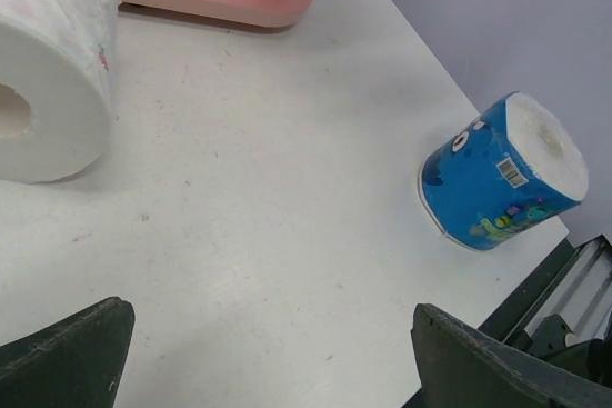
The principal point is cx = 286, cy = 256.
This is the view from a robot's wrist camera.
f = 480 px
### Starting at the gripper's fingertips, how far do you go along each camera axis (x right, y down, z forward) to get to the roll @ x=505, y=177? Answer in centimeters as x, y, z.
(18.1, -8.0, 23.4)

